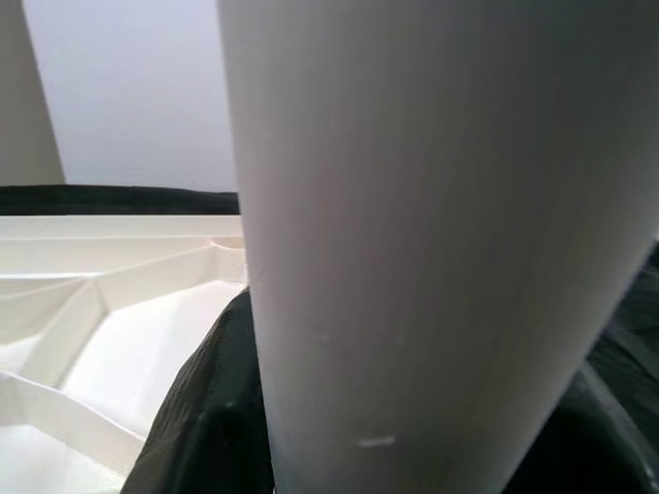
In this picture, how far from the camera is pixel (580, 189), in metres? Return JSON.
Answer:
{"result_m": 0.044}
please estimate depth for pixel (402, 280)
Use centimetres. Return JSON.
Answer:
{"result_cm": 4.8}
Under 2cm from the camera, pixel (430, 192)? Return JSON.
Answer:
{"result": false}
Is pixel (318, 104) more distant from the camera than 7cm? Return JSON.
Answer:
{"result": false}
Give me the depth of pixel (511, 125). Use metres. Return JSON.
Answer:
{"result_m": 0.040}
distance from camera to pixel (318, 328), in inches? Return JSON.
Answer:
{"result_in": 2.2}
